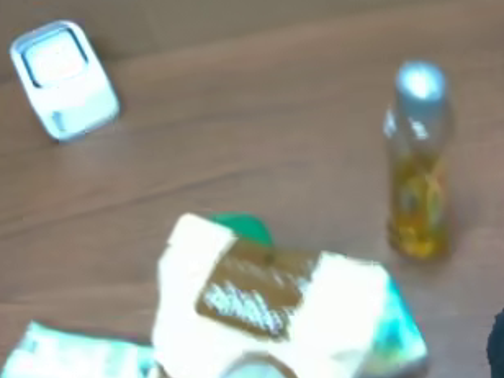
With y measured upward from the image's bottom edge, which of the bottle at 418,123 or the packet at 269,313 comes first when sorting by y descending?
The bottle
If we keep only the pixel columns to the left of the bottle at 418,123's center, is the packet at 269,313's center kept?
Yes
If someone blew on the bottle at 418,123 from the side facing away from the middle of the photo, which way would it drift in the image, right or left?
Left
